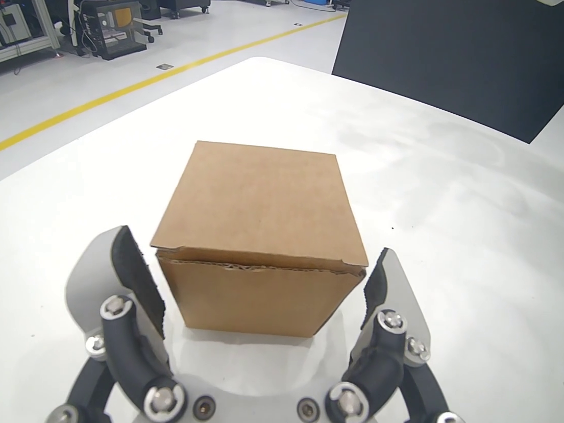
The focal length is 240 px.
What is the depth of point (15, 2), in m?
1.840
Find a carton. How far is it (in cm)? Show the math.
Position in the image: (255, 242)
Endpoints: (156, 230), (365, 250)
Size in the image = √((365 - 156)² + (250 - 230)²) = 210 px
Real size ≈ 8.3 cm
Depth = focal length × real size / size in the image = 240 × 8.3 / 210 = 9.5 cm
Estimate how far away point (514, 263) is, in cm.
20.6
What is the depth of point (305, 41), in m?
3.058
